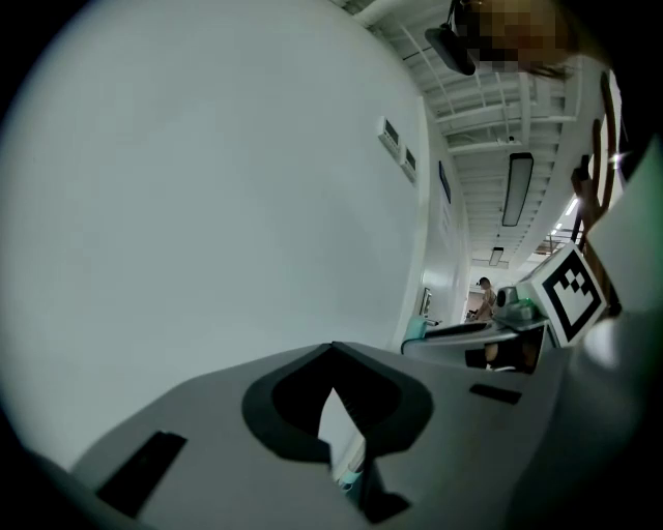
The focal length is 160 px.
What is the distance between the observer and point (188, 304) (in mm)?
119

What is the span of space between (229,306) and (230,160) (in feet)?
0.513

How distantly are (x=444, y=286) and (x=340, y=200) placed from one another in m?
0.906

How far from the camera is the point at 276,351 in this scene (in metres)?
0.183

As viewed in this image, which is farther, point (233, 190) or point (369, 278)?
point (369, 278)

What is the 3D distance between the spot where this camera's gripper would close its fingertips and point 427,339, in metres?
0.101

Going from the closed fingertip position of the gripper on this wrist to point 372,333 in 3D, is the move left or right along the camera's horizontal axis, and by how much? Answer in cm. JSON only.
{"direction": "right", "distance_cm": 8.4}

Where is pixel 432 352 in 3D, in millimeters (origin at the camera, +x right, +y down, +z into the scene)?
(96, 84, 122)

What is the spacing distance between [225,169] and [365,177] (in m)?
0.235

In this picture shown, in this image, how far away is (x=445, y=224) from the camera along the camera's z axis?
0.733m

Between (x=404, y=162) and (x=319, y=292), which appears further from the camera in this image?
(x=404, y=162)

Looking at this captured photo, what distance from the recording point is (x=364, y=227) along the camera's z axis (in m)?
0.278

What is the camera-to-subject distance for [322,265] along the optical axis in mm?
223

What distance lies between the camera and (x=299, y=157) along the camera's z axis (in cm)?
18.4

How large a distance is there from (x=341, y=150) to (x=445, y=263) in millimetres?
855

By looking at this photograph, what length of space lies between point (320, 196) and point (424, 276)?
0.476m

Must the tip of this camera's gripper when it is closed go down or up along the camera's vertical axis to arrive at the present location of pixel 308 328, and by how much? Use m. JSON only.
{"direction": "down", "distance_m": 0.039}

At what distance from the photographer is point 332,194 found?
0.737ft

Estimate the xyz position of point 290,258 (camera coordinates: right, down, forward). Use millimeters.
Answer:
(-50, -8, 190)

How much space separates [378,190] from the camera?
0.992 feet

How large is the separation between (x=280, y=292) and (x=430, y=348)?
174 mm

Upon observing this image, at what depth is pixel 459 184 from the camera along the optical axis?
4.198 feet

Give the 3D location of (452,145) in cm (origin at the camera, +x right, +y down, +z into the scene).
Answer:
(112.3, -110.9, 102.3)

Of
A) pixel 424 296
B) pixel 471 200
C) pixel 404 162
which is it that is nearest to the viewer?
pixel 404 162

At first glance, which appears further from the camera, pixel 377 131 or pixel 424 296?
pixel 424 296

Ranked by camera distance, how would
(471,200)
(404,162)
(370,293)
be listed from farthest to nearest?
(471,200), (404,162), (370,293)

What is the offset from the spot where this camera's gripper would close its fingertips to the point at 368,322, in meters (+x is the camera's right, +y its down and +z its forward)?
(0.070, 0.069, 0.203)
